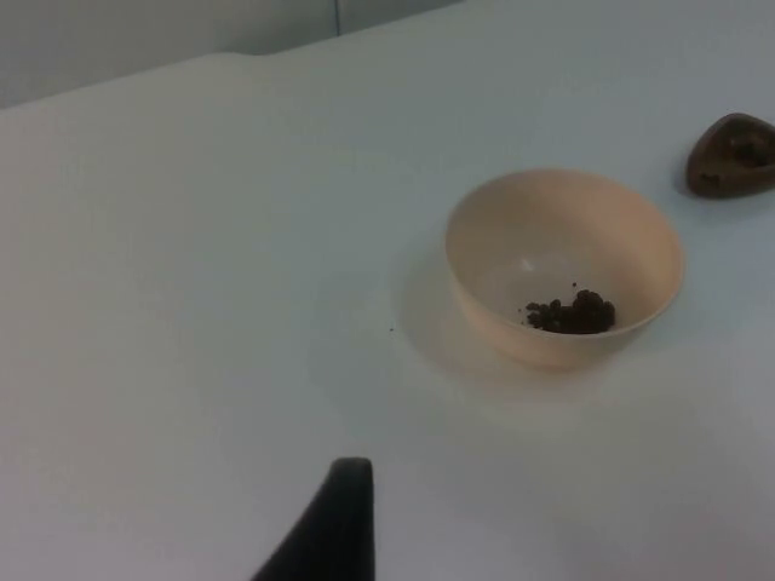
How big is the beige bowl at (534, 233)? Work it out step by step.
Physical size: about 13.9 cm
Edges: (475, 327), (637, 194)
Apparent size = sqrt((637 - 475)^2 + (327 - 194)^2) = 210 px
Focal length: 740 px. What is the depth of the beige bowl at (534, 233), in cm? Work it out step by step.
Distance from the camera = focal length * physical size / apparent size = 740 * 13.9 / 210 = 49.0 cm
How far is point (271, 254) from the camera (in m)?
0.553
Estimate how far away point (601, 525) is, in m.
0.414
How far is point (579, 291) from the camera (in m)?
0.522
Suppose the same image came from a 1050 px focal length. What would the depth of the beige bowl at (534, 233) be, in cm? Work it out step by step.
Distance from the camera = focal length * physical size / apparent size = 1050 * 13.9 / 210 = 69.5 cm
